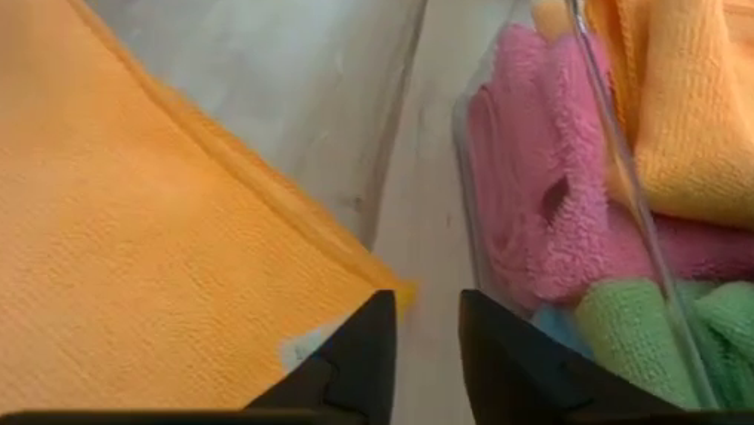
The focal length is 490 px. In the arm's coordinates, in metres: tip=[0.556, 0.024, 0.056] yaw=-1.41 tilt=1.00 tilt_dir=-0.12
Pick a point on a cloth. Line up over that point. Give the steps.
Cloth: at (561, 235)
Spot straight below the gripper: (347, 378)
Offset right in the picture ≈ 0.050 m
Offset up in the picture ≈ 0.036 m
Picture right, in the arm's axes = (cos(yaw), sin(yaw)) = (cos(-1.41), sin(-1.41)) = (0.160, -0.987)
Picture up, in the arm's axes = (-sin(yaw), cos(yaw)) = (0.987, 0.160)
Move = offset right × picture right + offset up × picture up = 0.050 × (0.160, -0.987) + 0.036 × (0.987, 0.160) = (0.044, -0.044) m
Target = tip + move = (0.556, 0.024) + (0.044, -0.044) = (0.600, -0.020) m
Length of the move = √(0.044² + (-0.044)²) = 0.062 m
Lined up before the move (within 0.02 m)? 0.062 ≥ 0.02, so no
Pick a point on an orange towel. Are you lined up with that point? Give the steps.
Orange towel: at (132, 260)
Spot straight below the gripper: (347, 378)
Offset right in the picture ≈ -0.071 m
Offset up in the picture ≈ 0.027 m
Picture right, in the arm's axes = (cos(yaw), sin(yaw)) = (cos(-1.41), sin(-1.41)) = (0.160, -0.987)
Picture up, in the arm's axes = (-sin(yaw), cos(yaw)) = (0.987, 0.160)
Move = offset right × picture right + offset up × picture up = -0.071 × (0.160, -0.987) + 0.027 × (0.987, 0.160) = (0.015, 0.074) m
Target = tip + move = (0.556, 0.024) + (0.015, 0.074) = (0.571, 0.098) m
Length of the move = √(0.015² + 0.074²) = 0.076 m
Lined up (within 0.02 m)? 0.076 ≥ 0.02, so no
